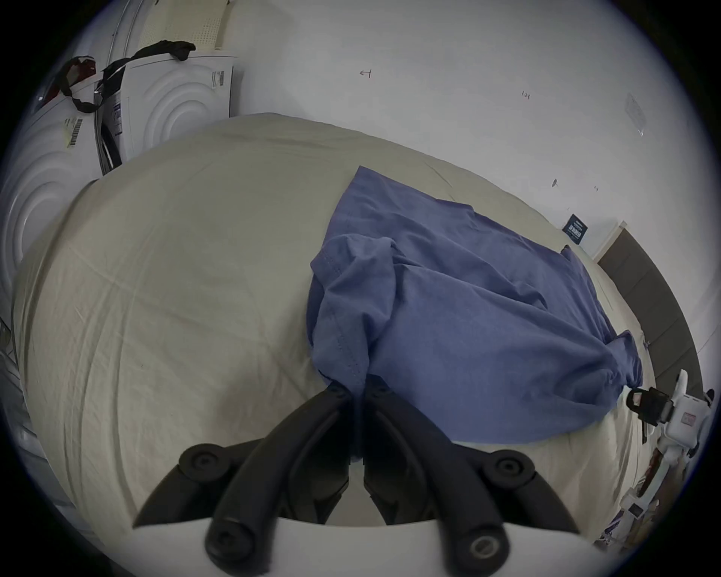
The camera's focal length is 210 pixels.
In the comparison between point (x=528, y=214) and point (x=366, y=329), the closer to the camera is point (x=366, y=329).
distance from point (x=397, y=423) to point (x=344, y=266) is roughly 4.2 in
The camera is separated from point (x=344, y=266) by 5.8 in.
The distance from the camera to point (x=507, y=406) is 4.6 in.
